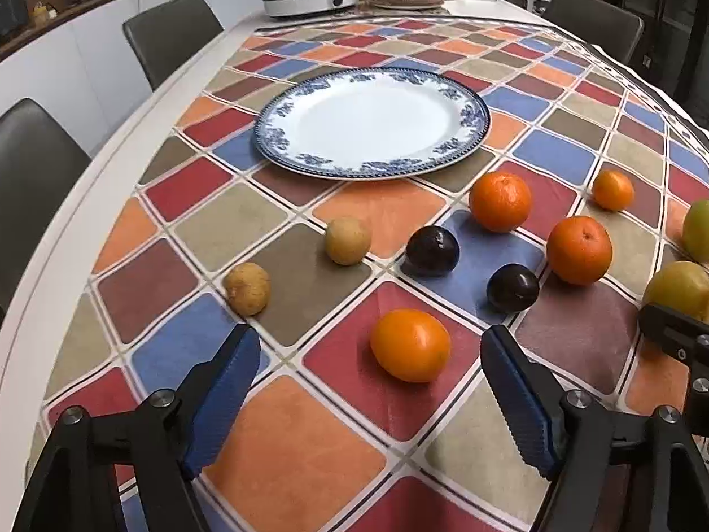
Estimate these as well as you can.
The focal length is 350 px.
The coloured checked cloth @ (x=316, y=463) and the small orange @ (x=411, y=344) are 7cm apart.
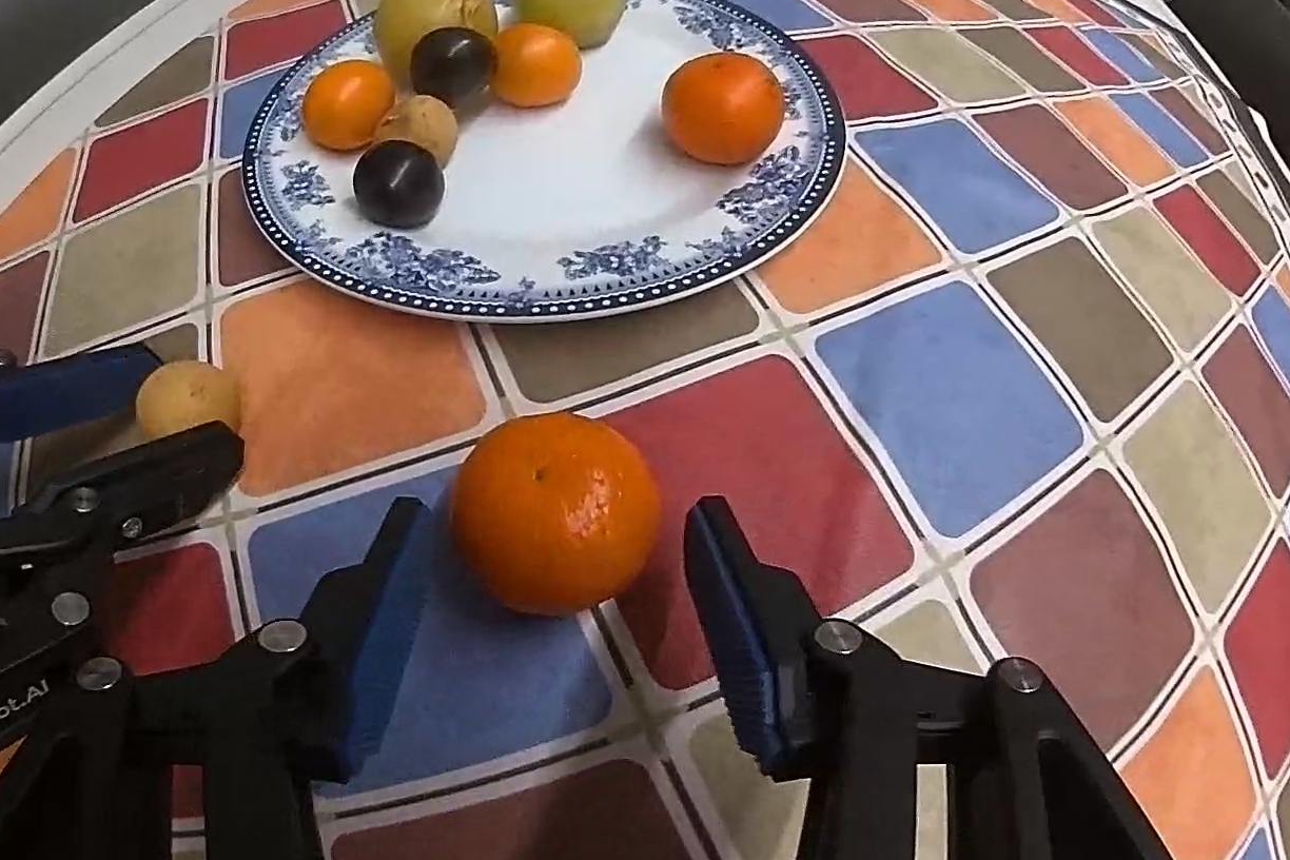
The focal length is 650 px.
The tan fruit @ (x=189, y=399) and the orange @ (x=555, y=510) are 9cm apart.
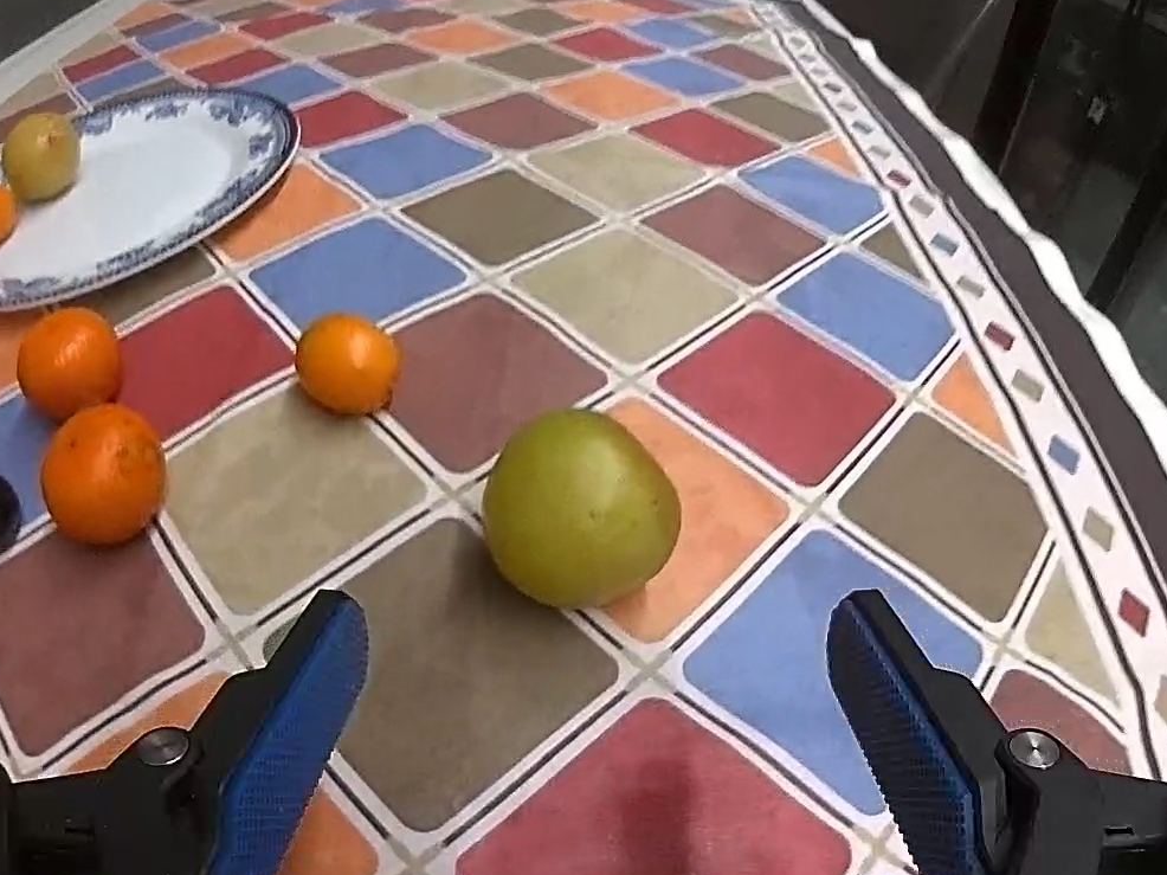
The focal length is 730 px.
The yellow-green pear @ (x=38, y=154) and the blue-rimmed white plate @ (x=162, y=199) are 8cm apart.
